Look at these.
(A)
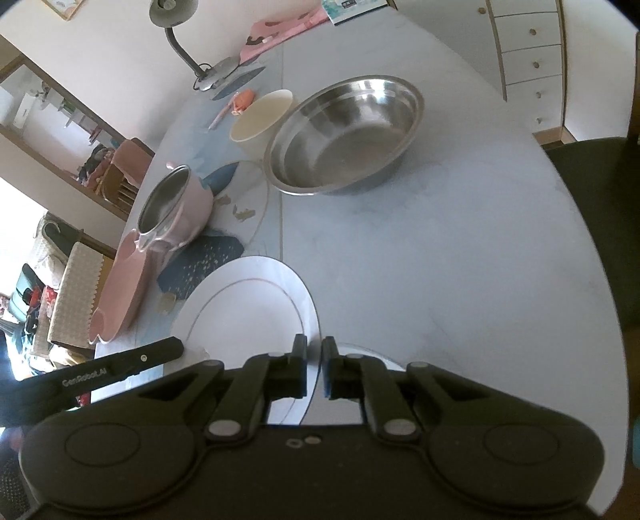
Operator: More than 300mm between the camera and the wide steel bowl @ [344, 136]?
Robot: Yep
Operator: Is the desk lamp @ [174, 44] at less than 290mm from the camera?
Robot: Nope
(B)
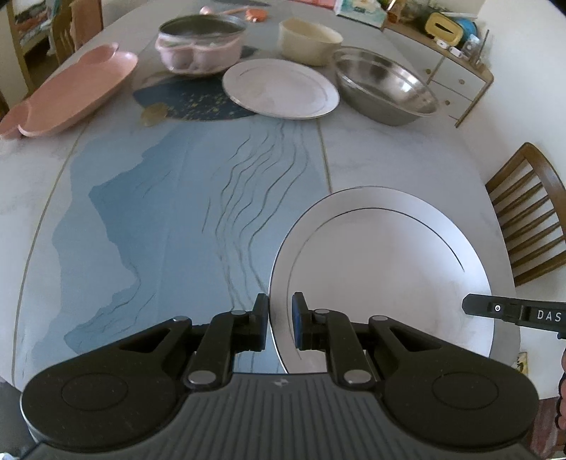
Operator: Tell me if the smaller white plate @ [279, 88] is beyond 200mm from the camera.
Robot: Yep
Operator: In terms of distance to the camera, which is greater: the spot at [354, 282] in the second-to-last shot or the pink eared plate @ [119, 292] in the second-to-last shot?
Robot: The pink eared plate @ [119, 292] in the second-to-last shot
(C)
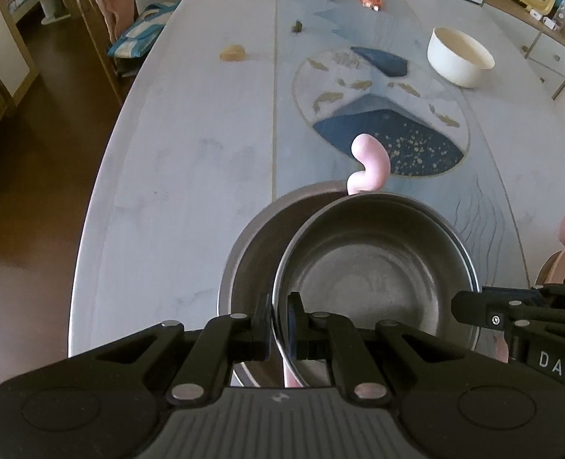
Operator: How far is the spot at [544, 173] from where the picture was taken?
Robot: Approx. 350mm
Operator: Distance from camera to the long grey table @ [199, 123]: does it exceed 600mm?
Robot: Nope
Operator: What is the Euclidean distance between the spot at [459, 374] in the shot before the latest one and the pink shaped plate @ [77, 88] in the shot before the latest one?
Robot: Approx. 488mm
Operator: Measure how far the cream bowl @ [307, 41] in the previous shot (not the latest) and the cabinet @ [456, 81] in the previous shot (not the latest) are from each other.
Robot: Approx. 954mm
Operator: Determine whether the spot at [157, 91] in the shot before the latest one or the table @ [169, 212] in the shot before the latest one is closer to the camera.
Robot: The table @ [169, 212] in the shot before the latest one
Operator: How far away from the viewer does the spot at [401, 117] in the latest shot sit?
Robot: Approx. 359mm
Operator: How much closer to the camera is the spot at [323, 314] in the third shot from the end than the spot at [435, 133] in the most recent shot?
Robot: 80mm
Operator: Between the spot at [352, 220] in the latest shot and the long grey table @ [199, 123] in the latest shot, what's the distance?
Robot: Approx. 236mm
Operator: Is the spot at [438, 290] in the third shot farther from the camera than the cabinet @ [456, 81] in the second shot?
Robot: Nope
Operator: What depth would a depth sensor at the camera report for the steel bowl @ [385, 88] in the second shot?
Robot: Approx. 391mm
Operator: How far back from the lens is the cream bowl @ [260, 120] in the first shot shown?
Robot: Approx. 425mm
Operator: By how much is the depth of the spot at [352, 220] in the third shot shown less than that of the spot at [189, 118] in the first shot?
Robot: 582mm
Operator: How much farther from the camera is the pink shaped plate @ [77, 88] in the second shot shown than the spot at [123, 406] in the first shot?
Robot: 208mm
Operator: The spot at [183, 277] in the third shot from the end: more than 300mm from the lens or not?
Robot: Yep
